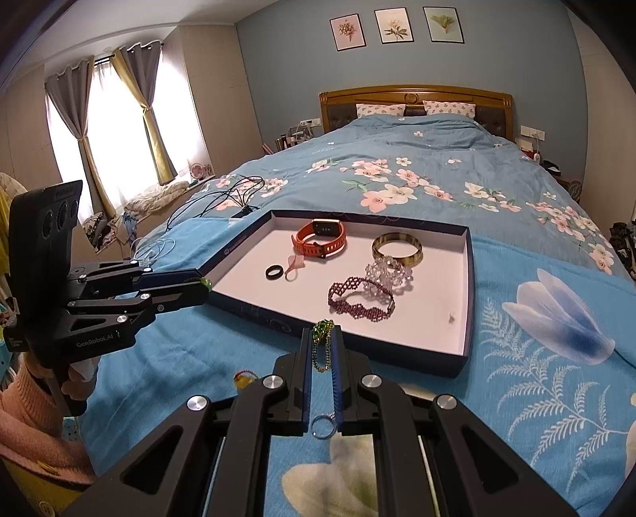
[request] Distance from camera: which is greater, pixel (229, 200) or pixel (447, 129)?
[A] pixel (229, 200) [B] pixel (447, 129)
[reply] [B]
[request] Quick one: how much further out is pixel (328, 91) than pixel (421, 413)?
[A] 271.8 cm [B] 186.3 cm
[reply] [B]
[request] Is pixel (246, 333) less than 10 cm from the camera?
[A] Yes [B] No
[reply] [B]
